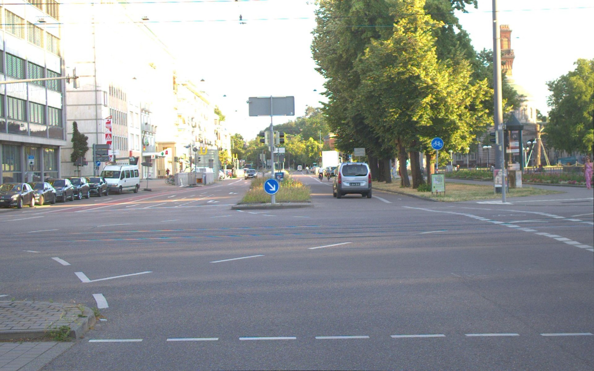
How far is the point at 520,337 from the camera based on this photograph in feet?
32.6

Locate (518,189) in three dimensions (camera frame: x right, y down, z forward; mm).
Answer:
(11115, 408, 52764)

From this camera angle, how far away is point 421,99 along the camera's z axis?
57769 mm

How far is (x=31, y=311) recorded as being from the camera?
36.6 ft

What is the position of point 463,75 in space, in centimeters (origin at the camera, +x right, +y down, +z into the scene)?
(960, -598, 6025)

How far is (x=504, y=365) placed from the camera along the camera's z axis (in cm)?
856

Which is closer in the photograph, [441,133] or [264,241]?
[264,241]

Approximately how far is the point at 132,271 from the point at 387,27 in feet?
174

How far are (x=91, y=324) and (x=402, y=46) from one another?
50.7 m

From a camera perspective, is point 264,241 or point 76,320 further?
point 264,241

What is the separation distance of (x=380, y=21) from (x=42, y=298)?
5702 centimetres

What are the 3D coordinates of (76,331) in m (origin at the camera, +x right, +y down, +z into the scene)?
(-2.01, 1.37, 9.74)

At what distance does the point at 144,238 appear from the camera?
79.3 feet

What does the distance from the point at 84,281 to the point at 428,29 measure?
44.8m

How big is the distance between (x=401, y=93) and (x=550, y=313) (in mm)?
49021

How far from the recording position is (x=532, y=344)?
960 cm

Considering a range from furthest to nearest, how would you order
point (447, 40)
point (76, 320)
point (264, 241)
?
point (447, 40) > point (264, 241) > point (76, 320)

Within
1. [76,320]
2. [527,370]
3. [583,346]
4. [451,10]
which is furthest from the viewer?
[451,10]

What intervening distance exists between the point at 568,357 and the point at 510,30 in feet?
148

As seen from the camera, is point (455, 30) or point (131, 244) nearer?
point (131, 244)

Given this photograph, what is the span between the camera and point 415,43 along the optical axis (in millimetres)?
58278

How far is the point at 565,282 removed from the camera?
14344mm

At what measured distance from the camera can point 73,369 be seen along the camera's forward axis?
27.4ft
